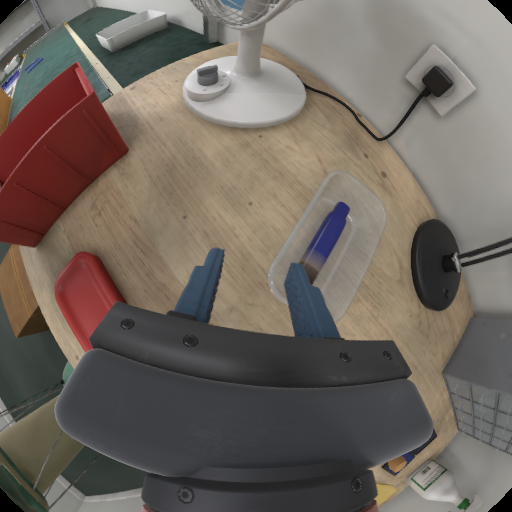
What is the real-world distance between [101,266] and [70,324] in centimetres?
9.6

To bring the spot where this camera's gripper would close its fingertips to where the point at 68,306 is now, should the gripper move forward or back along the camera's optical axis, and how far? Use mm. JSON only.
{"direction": "forward", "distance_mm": 40}

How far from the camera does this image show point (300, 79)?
0.282 metres

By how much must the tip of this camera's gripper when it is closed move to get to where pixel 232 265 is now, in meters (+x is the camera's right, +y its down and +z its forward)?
(-0.027, 0.003, 0.087)

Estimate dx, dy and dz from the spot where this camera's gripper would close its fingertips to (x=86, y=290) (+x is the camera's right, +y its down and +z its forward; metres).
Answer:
(-0.214, 0.035, 0.047)

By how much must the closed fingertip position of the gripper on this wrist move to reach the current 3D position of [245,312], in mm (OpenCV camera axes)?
(-12, 57, 82)

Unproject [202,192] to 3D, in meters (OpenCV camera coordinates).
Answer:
(-0.067, -0.079, 0.245)

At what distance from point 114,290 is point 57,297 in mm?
104

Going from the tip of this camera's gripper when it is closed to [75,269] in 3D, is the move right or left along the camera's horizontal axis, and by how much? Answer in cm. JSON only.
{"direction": "left", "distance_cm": 23.5}

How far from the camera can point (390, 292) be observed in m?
0.262

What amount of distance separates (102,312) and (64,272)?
0.082 metres

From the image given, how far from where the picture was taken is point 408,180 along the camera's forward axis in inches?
11.60

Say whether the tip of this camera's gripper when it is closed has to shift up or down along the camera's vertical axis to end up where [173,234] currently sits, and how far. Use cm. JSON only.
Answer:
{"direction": "up", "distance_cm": 3.4}

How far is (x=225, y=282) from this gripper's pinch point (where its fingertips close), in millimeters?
93

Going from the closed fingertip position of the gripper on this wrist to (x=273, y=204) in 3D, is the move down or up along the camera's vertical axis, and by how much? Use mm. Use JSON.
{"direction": "up", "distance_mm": 73}

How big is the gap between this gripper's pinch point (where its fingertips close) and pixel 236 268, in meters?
0.090

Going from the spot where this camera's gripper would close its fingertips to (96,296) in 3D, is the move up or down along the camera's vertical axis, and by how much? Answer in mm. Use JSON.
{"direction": "down", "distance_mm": 41}

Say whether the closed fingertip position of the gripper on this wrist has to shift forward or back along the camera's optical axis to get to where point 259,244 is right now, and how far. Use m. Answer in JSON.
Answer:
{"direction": "forward", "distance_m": 0.093}

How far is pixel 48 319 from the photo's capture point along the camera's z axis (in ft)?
0.635

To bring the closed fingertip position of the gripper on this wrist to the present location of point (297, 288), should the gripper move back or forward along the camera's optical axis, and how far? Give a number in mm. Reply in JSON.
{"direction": "back", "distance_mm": 28}
